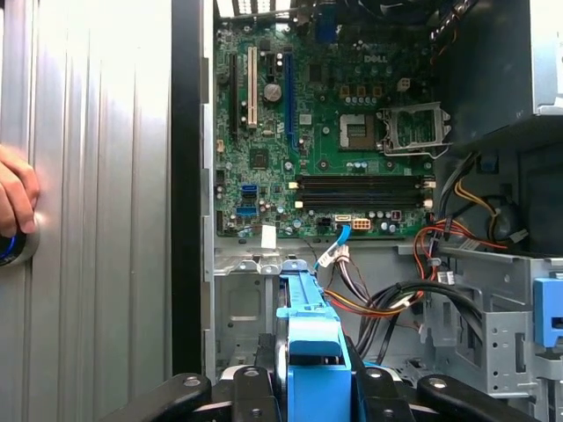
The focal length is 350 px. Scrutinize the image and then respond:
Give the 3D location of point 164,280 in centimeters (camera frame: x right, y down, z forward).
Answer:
(-13.4, 7.5, 39.6)

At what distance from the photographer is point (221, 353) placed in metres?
0.391

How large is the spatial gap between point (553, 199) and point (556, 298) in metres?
0.165

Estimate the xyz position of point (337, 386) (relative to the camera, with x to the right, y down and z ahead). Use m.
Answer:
(0.018, 0.055, 0.111)

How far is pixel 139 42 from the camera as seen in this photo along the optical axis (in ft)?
1.317

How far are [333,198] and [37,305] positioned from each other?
356 millimetres

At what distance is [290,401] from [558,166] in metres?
0.381

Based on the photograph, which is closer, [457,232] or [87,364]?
[457,232]

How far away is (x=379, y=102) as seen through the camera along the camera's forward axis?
1.276 feet

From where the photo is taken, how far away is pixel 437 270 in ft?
1.181

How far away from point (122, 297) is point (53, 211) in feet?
0.417

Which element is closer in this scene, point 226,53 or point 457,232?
point 457,232

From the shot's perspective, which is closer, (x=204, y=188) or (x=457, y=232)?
(x=204, y=188)

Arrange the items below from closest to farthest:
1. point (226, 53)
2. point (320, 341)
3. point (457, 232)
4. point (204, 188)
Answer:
point (320, 341) < point (204, 188) < point (457, 232) < point (226, 53)

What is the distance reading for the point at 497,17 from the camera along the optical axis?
290 millimetres

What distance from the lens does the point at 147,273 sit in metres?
0.395

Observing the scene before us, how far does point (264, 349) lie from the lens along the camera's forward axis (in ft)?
0.460

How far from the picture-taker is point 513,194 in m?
0.401

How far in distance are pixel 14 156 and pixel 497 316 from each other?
489 millimetres

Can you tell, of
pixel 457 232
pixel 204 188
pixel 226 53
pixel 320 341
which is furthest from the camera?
pixel 226 53

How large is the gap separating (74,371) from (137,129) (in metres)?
0.284

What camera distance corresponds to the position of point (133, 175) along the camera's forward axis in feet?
1.306

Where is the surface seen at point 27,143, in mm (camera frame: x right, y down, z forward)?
(-292, -83, 397)
